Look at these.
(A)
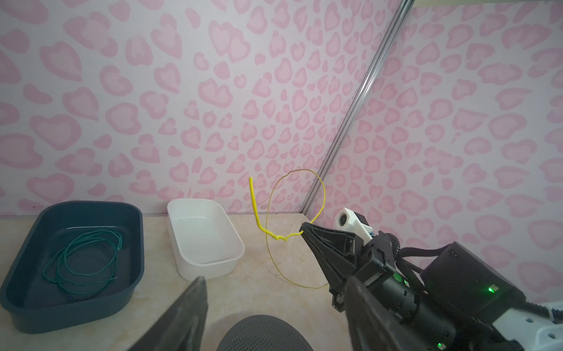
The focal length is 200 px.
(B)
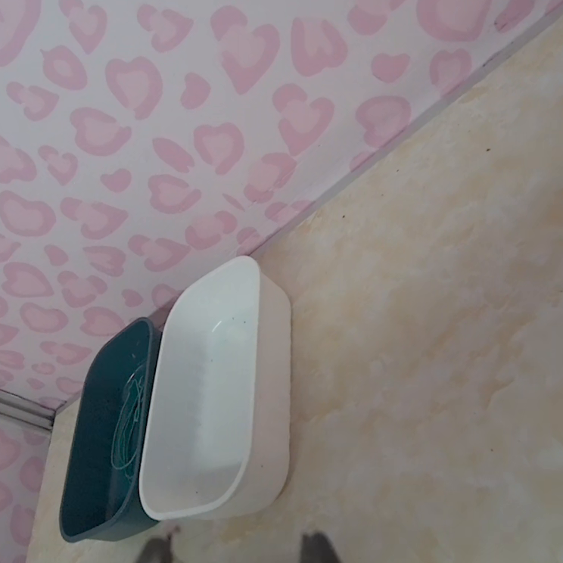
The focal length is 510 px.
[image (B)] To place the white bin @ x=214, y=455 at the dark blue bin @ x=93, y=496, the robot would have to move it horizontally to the left in the image.
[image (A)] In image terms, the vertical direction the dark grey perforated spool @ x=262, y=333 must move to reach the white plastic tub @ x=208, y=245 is up.
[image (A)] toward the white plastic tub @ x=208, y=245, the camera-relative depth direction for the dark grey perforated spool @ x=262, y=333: farther
